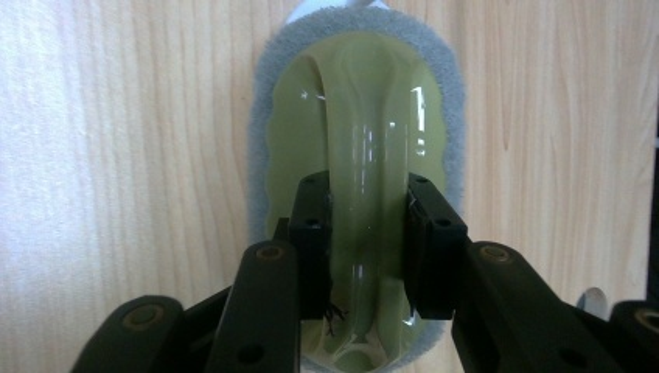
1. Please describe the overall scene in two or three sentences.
A black robotic gripper is positioned around the raised handle of a glossy olive-green cleaning tool with a grey, fuzzy-looking pad beneath it. The tool is seen against a light wood-grain surface. A small part of a white object is visible behind the tool at the top of the view.
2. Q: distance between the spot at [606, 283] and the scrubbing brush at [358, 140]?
32 cm
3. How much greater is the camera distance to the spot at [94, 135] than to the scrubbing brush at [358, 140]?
4 cm
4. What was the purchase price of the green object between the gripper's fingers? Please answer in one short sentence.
The price of the green object cannot be determined from the photo.
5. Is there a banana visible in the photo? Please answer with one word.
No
